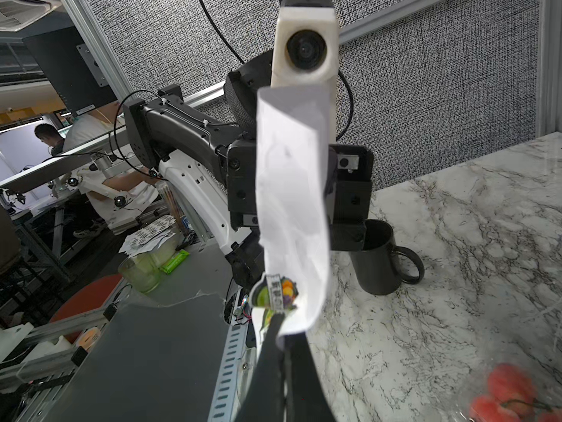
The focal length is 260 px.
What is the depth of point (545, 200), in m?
0.511
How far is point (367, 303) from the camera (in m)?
0.471
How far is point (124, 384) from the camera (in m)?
0.516
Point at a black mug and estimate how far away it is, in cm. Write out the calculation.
Location: (379, 275)
Opposite edges: (358, 282), (398, 246)
Size in pixels = √((398 - 358)² + (282 - 246)²) = 54 px
Actual size ≈ 9.8 cm
Depth = focal length × actual size / size in pixels = 260 × 9.8 / 54 = 47.2 cm
